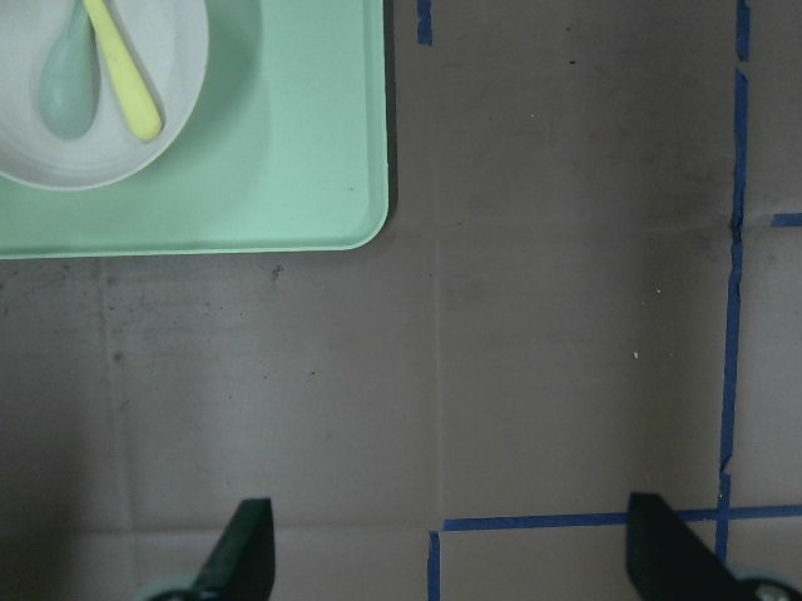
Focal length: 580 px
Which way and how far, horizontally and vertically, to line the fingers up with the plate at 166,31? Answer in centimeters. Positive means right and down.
-18.4, -22.1

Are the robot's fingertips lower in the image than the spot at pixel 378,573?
no

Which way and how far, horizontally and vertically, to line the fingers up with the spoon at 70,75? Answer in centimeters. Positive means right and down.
-25.4, -19.1

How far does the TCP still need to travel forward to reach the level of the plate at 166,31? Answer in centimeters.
28.4

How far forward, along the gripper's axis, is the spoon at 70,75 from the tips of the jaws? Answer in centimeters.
28.2

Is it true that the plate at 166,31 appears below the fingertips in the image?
no

